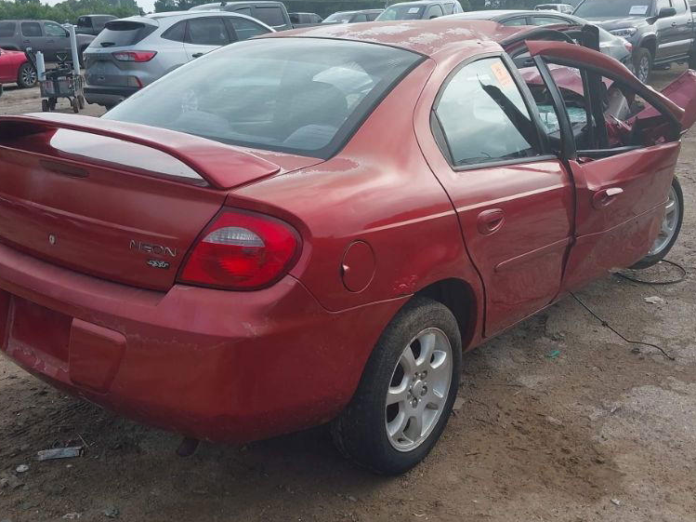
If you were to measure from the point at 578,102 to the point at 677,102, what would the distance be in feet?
2.92

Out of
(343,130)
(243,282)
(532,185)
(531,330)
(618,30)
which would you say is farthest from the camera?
(618,30)

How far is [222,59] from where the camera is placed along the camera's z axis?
3.67 metres

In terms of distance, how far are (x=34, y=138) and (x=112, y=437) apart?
4.01 feet

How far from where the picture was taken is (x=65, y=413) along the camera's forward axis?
11.2 feet

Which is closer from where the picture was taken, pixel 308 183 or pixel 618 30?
pixel 308 183

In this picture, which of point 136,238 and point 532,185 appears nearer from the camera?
point 136,238

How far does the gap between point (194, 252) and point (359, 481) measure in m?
1.15

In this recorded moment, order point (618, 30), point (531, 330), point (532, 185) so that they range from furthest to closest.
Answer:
1. point (618, 30)
2. point (531, 330)
3. point (532, 185)

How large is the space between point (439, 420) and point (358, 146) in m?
1.10

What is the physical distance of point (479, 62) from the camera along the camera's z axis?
352cm

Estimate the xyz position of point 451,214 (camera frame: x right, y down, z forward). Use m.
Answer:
(0.37, -0.17, 2.95)

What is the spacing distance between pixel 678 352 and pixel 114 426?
111 inches

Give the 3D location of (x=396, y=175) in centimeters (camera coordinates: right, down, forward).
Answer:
(17, -30, 280)

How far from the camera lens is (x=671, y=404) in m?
3.67

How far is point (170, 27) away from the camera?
37.9 ft

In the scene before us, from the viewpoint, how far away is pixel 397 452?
2.91m

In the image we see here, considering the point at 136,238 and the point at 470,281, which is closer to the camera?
the point at 136,238

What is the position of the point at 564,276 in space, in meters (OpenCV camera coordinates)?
(1.02, 0.07, 3.89)

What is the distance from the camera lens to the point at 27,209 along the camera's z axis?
2.72m

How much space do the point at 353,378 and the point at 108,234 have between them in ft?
2.97

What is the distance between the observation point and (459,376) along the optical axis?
3.19 meters

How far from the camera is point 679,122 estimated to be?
194 inches
